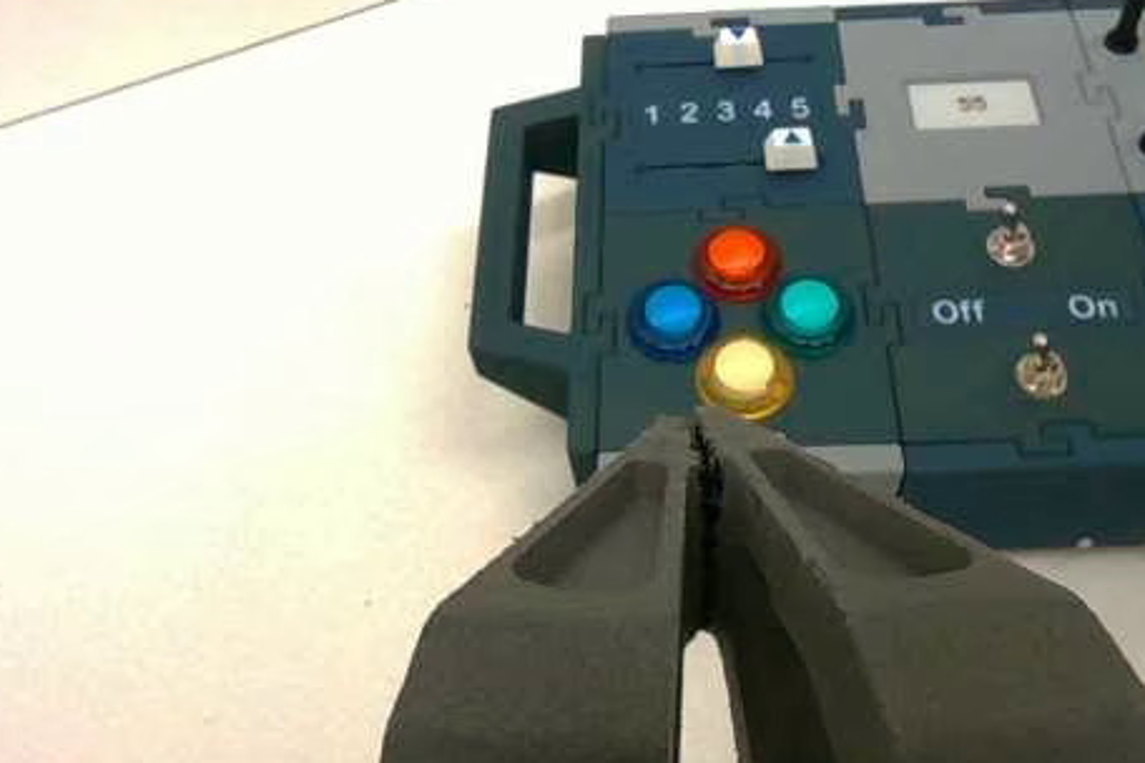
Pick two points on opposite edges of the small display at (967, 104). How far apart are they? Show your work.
Real size: about 4.9 cm
Endpoints: (913, 108), (1036, 101)
Size in pixels = sqrt((1036 - 913)^2 + (108 - 101)^2) = 123 px
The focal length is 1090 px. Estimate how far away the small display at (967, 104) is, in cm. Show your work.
Depth = focal length * real size / size in pixels = 1090 * 4.9 / 123 = 43.4 cm
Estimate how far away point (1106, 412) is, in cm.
35.8
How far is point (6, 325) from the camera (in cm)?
51.2
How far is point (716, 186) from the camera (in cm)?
42.4
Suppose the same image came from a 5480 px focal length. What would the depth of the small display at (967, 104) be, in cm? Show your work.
Depth = focal length * real size / size in pixels = 5480 * 4.9 / 123 = 218.3 cm
